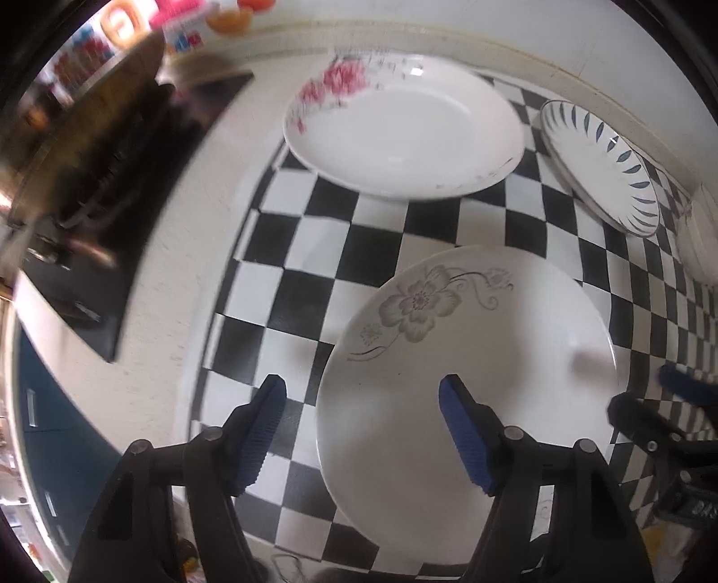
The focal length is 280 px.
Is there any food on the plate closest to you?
No, it's empty.

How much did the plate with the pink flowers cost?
I can't tell its price from the photo.

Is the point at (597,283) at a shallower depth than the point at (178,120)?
yes

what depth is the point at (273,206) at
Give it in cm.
25.1

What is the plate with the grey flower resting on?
It is resting on a black-and-white checkered surface.

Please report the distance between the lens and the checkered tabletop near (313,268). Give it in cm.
23.2

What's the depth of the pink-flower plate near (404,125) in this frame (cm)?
26.4

